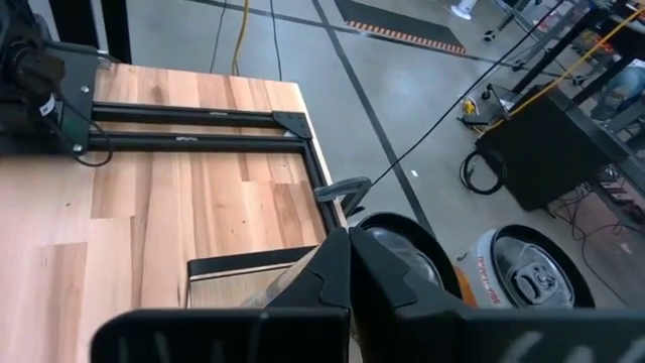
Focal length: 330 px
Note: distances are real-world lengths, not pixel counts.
dist the point at (69, 234) to the point at (184, 144) = 0.178m.
closer one (the point at (419, 150), the point at (184, 144)) = The point at (184, 144).
straight-line distance the point at (442, 202) to the point at (419, 150) = 0.386m.
the point at (239, 232) to the point at (416, 137) straight line = 1.905m.
